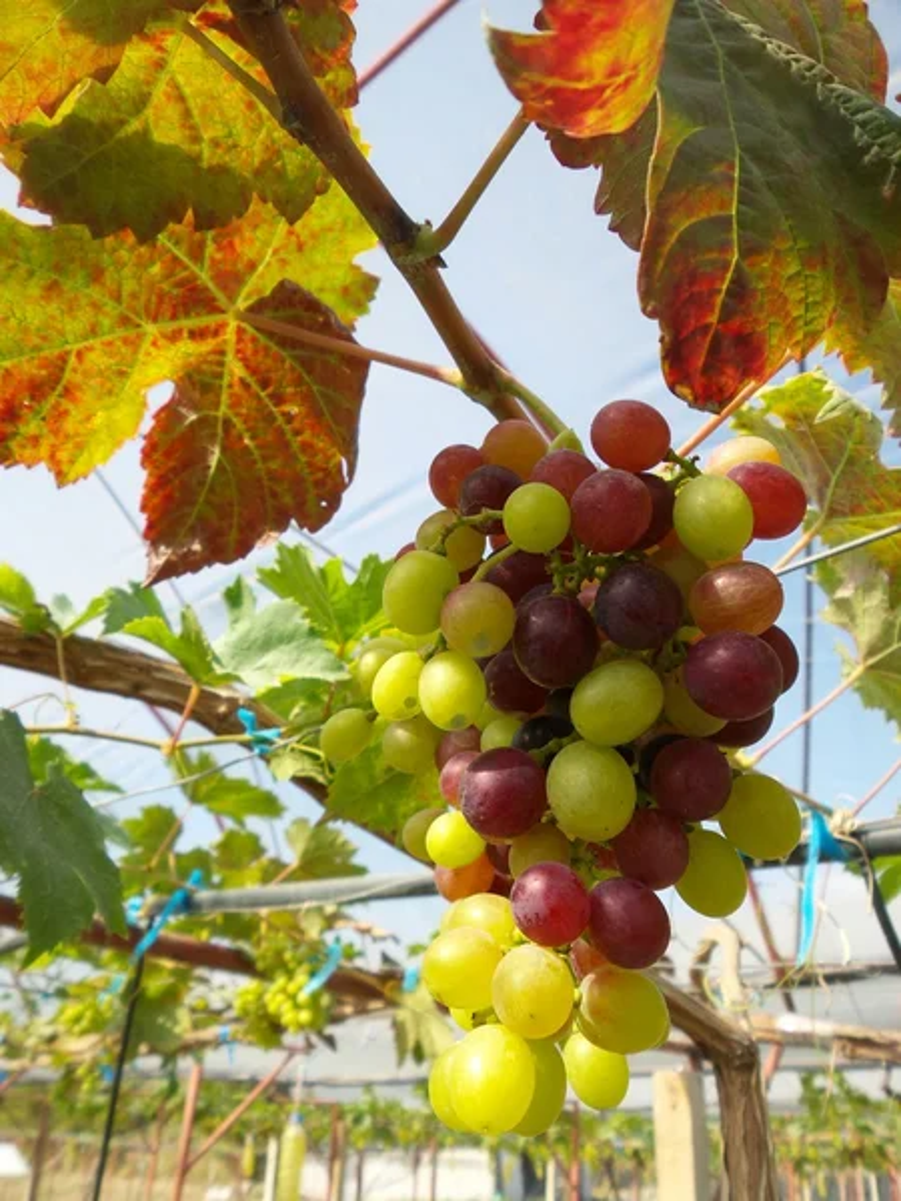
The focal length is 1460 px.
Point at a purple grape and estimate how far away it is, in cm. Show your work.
Pixel: (503, 793)
Opposite edges: (493, 837), (513, 747)
Apparent size = sqrt((513 - 493)**2 + (837 - 747)**2) = 92 px
Actual size ~ 1.9 cm
Distance from the camera = focal length * actual size / apparent size = 1460 * 1.9 / 92 = 30.2 cm
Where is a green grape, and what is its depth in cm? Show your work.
Pixel: (493, 1079)
Opposite edges: (493, 1025), (493, 1133)
Apparent size = 1133 - 1025 = 108 px
Actual size ~ 2.1 cm
Distance from the camera = focal length * actual size / apparent size = 1460 * 2.1 / 108 = 28.4 cm
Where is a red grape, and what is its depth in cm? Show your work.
Pixel: (733, 675)
Opposite edges: (683, 667), (781, 683)
Apparent size = sqrt((781 - 683)**2 + (683 - 667)**2) = 99 px
Actual size ~ 2.0 cm
Distance from the camera = focal length * actual size / apparent size = 1460 * 2.0 / 99 = 29.5 cm
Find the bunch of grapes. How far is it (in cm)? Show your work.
Pixel: (575, 737)
Opposite edges: (527, 1133), (623, 401)
Apparent size = sqrt((623 - 527)**2 + (1133 - 401)**2) = 738 px
Actual size ~ 15.7 cm
Distance from the camera = focal length * actual size / apparent size = 1460 * 15.7 / 738 = 31.1 cm
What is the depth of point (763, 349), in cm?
30.5
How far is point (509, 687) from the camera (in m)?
0.323
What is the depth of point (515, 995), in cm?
29.1
